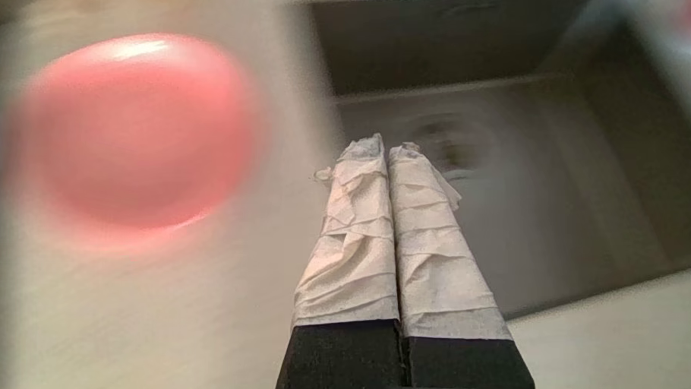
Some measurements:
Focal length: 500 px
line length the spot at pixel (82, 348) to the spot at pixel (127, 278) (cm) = 6.2
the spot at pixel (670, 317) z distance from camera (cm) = 49.5
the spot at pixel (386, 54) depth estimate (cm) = 71.7
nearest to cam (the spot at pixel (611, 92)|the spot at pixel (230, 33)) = spot at pixel (230, 33)
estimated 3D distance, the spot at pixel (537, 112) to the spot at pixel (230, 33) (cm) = 60.6
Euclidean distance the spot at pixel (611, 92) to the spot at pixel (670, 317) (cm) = 41.5
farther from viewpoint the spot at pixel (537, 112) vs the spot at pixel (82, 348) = spot at pixel (537, 112)
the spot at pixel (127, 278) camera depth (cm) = 40.6
